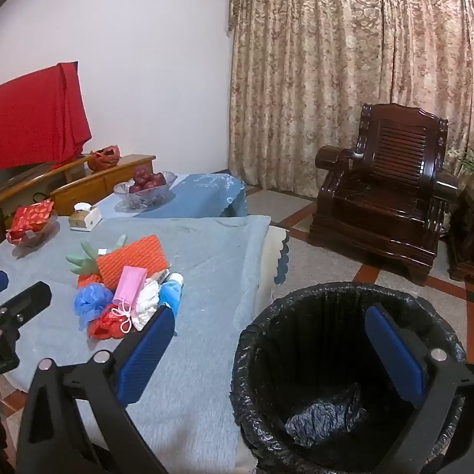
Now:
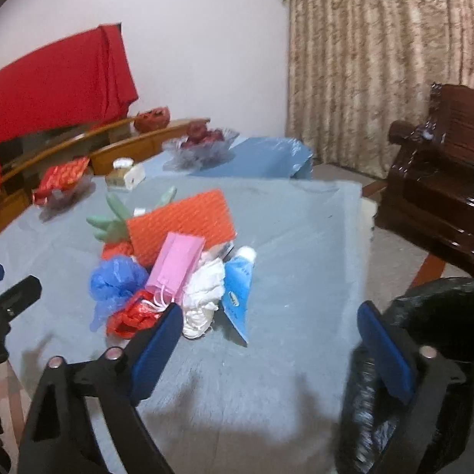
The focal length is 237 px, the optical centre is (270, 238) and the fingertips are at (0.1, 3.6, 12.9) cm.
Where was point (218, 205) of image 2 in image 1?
[155, 245]
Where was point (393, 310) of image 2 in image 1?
[270, 308]
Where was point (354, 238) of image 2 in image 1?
[251, 261]
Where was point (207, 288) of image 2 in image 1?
[148, 299]
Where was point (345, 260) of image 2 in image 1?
[241, 277]
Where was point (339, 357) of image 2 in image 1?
[232, 338]
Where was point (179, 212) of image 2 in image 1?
[129, 252]
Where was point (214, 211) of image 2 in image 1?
[153, 250]
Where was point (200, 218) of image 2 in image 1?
[143, 255]
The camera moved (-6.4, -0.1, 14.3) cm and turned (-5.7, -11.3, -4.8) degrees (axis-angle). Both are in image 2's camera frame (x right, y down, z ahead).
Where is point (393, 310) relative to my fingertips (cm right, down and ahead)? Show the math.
In image 1: (270, 308)
Lens distortion: too large to triangulate
Depth ≈ 21.3 cm
Right of the camera ≈ 12.8 cm
Down from the camera ≈ 7.4 cm
From the fingertips = (right, down, depth) − fingertips = (12.8, 7.4, 21.3) − (0.1, 3.6, 12.9) = (12.7, 3.8, 8.4) cm
If I closed now, would that point be between the fingertips? no
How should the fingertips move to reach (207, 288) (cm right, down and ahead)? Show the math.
In image 1: (148, 299)
Lens distortion: too large to triangulate
Depth ≈ 20.8 cm
Right of the camera ≈ -5.8 cm
Down from the camera ≈ 4.6 cm
From the fingertips = (right, down, depth) − fingertips = (-5.8, 4.6, 20.8) − (0.1, 3.6, 12.9) = (-5.9, 1.0, 7.9) cm
If I closed now, would that point be between the fingertips? no
